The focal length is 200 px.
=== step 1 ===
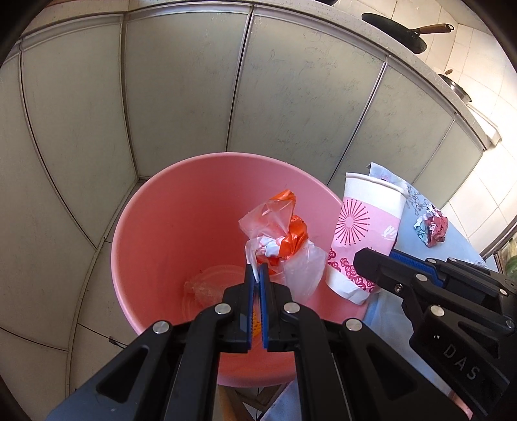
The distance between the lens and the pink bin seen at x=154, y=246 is 186 mm.
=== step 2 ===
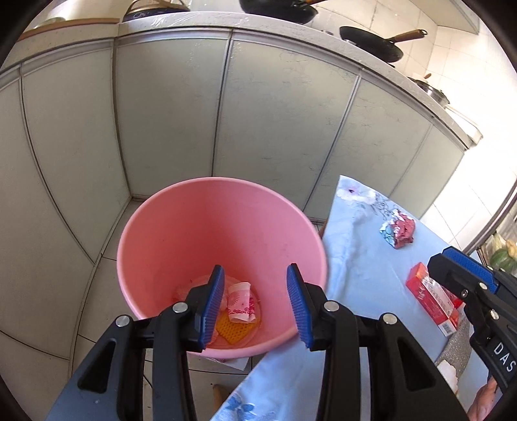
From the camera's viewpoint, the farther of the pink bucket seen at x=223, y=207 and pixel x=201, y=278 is pixel x=201, y=278.
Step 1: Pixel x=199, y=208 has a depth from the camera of 242 mm.
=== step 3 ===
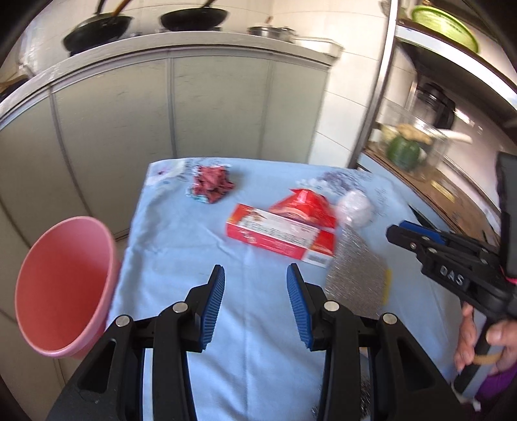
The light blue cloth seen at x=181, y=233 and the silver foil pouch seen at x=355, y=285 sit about 227 mm from each other.
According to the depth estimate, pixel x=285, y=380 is 139 mm from the camera.
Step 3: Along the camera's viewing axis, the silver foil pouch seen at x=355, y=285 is 203 mm out.
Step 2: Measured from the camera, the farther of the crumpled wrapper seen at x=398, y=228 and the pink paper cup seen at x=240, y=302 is the pink paper cup.
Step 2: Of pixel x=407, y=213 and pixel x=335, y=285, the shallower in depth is pixel x=335, y=285.
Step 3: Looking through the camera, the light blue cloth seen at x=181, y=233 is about 249 mm away.
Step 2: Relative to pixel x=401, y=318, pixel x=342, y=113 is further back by 356 mm.
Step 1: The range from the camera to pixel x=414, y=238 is 219 mm.
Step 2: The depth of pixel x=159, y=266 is 255 mm.
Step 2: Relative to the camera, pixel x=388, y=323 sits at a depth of 60 mm.
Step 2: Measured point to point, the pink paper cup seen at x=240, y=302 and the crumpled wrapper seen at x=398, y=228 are 302 mm apart.
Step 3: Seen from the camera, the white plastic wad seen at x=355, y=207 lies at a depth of 265 mm.
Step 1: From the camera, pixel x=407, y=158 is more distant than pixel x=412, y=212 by 340 mm.
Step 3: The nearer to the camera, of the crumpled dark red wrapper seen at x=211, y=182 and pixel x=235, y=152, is the crumpled dark red wrapper seen at x=211, y=182.
